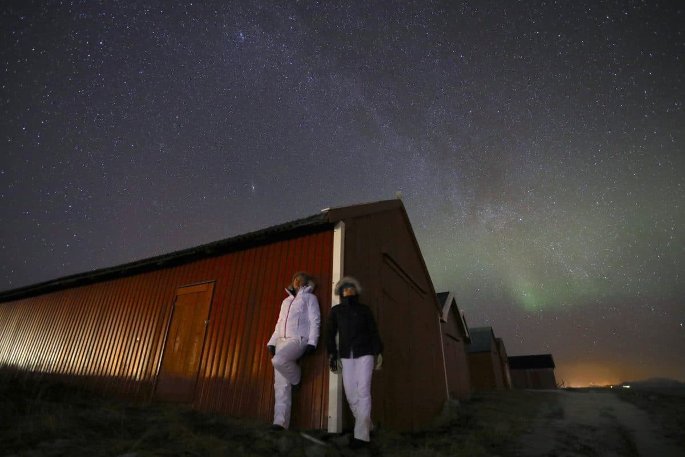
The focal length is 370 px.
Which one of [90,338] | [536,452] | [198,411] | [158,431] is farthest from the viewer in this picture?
[90,338]

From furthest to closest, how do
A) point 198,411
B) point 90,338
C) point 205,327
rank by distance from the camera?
point 90,338
point 205,327
point 198,411

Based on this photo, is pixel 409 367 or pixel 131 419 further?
pixel 409 367

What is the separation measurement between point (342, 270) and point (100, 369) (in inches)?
324

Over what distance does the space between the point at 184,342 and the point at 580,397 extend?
18.7 metres

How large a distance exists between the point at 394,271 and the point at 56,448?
7.44 m

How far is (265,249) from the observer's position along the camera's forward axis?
8211 mm

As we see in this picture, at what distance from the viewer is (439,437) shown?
7.52 metres

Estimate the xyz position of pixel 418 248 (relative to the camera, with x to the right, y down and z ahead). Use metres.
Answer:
(2.59, 0.67, 12.41)

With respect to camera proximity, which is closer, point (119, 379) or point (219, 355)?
point (219, 355)

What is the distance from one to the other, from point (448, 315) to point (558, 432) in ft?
33.0

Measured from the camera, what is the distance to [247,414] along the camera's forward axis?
6.77 m

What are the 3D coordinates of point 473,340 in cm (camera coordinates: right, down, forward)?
(1050, 895, 2933)

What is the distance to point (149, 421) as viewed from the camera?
17.9 ft

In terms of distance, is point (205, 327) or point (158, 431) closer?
point (158, 431)

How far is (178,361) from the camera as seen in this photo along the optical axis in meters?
8.49

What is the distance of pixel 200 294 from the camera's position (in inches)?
354

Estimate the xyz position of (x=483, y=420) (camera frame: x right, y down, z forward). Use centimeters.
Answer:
(396, 537, 1027)

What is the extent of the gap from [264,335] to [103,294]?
24.5 ft

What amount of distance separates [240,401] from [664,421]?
1047cm

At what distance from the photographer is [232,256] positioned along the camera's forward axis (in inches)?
348

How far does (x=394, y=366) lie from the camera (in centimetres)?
817

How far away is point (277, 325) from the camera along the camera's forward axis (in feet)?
19.7
